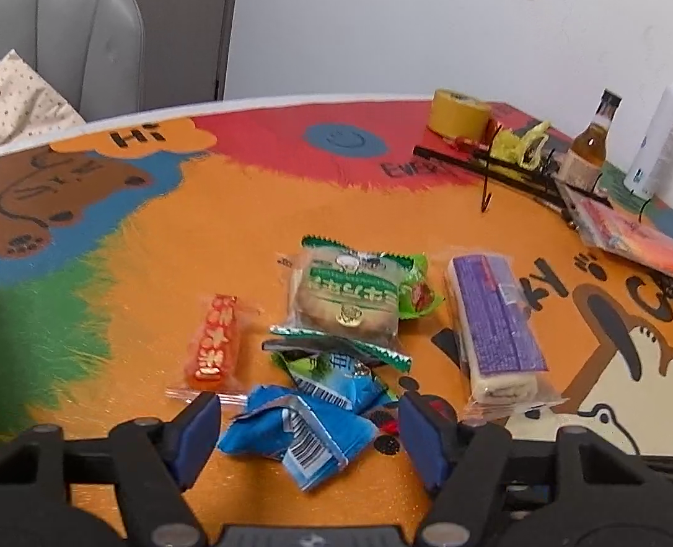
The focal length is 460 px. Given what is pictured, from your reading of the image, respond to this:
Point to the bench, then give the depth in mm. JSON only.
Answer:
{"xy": [130, 274], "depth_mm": 277}

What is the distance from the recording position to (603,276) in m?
0.407

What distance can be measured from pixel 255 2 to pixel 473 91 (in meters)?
1.119

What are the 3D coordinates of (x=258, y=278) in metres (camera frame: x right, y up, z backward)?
(-0.051, -0.003, -0.298)

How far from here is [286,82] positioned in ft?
5.259

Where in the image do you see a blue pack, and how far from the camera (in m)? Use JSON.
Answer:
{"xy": [310, 432], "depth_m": 0.188}

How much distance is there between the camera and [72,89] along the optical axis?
2.705 ft

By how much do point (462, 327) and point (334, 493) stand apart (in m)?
0.136

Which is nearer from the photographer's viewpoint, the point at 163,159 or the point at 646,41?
the point at 163,159

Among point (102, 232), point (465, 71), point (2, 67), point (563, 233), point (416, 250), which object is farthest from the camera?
point (465, 71)

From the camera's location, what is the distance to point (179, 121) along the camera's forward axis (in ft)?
1.541

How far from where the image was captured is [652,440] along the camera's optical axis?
25.5 cm

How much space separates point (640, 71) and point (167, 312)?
895mm

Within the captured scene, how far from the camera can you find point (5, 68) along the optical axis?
27.06 inches

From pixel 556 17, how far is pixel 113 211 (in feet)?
3.006

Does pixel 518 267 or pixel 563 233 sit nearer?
pixel 518 267

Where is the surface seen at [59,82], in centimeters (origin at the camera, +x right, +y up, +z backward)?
(-58.9, 42.2, -80.7)

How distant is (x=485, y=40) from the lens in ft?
3.071

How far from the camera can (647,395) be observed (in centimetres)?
28.8
